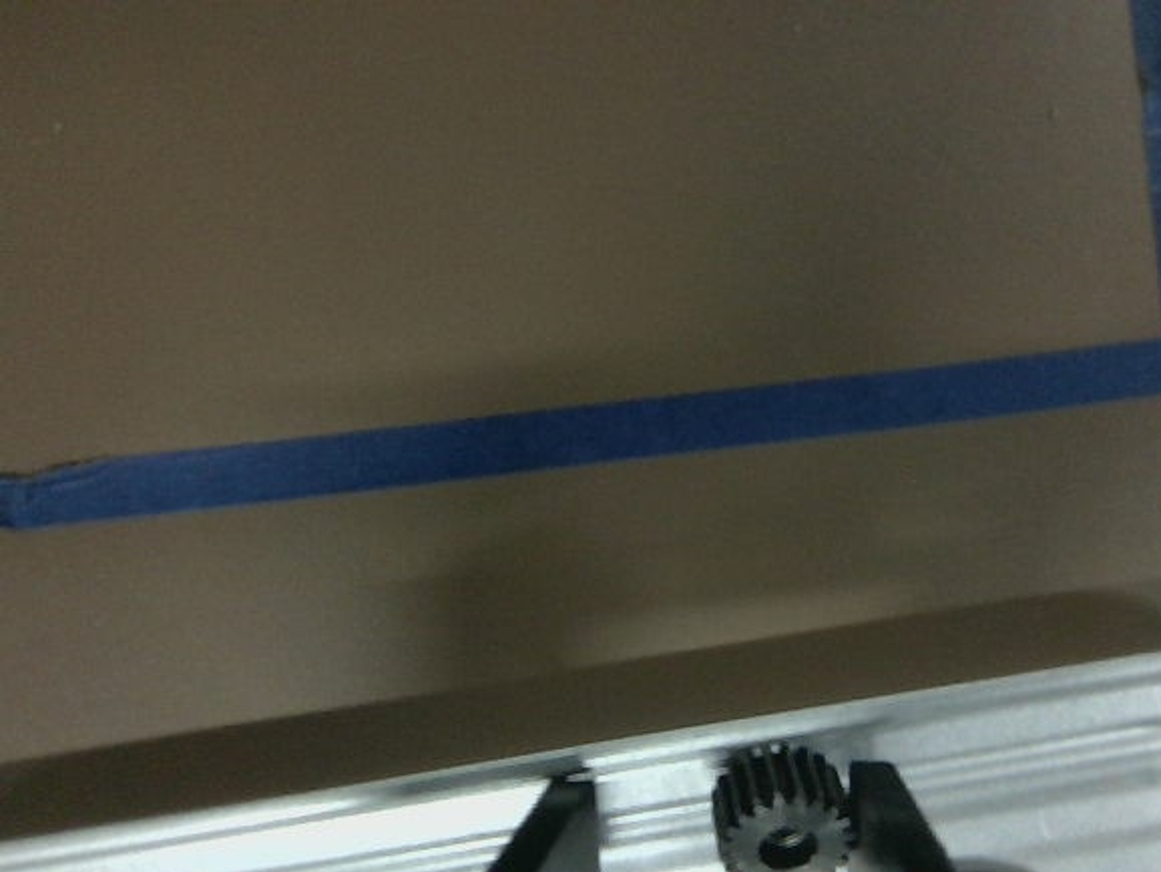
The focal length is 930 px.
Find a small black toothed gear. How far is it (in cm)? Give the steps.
Pixel: (784, 832)
Endpoints: (716, 826), (843, 808)
Size in the image = sqrt((843 - 716)^2 + (826 - 808)^2) = 128 px
Actual size: about 2.0 cm
Distance = focal length * actual size / size in the image = 930 * 2.0 / 128 = 14.5 cm
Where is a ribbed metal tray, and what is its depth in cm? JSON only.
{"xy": [1121, 778], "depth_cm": 16.6}
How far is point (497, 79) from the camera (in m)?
0.16
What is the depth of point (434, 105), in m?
0.16
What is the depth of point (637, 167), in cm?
16.1
